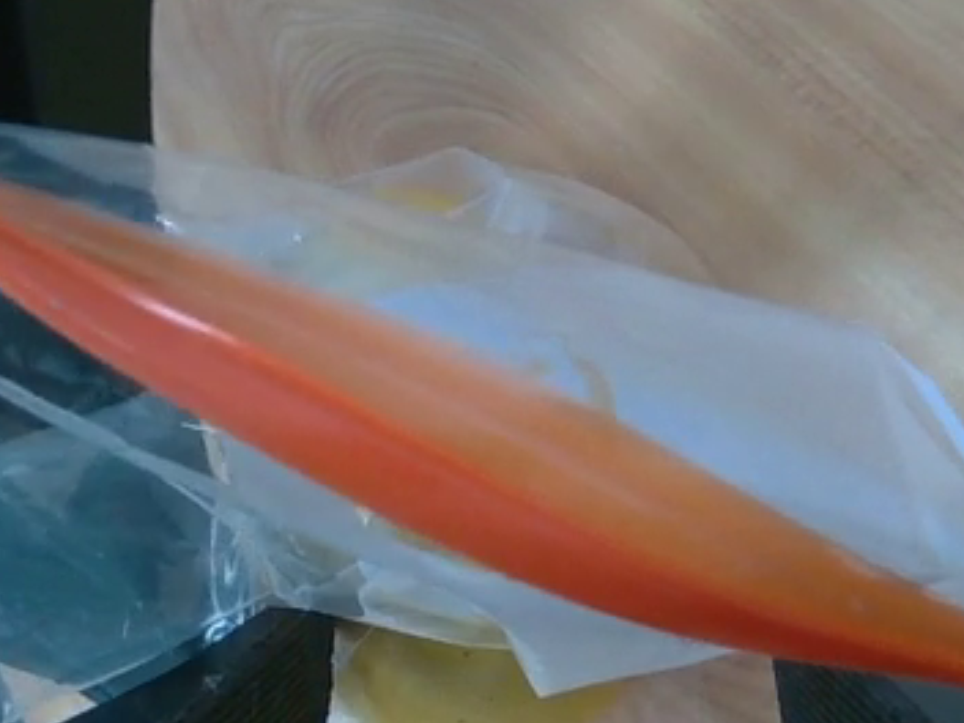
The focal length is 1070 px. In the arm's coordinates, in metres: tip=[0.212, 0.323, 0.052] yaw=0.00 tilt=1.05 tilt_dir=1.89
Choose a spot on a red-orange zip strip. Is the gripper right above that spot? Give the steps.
Red-orange zip strip: at (283, 395)
Going straight down, the gripper lands at: (662, 618)
Error right in the image: about 0.010 m (measured parallel to the ground, though from here the point appears left of the landing spot)
Error up in the image: about 0.021 m
Image right, in the arm's axes = (cos(yaw), sin(yaw)) = (cos(0.00), sin(0.00)) = (1.000, 0.000)
Image up, in the arm's axes = (-sin(yaw), cos(yaw)) = (0.000, 1.000)
Move = error right * image right + error up * image up = 0.010 * (1.000, 0.000) + 0.021 * (0.000, 1.000) = (0.010, 0.021) m
New position = tip + move = (0.212, 0.323) + (0.010, 0.021) = (0.222, 0.344) m
Distance to move = sqrt(0.010^2 + 0.021^2) = 0.023 m
Lined up (within 0.02 m)? 0.023 >= 0.02, so no
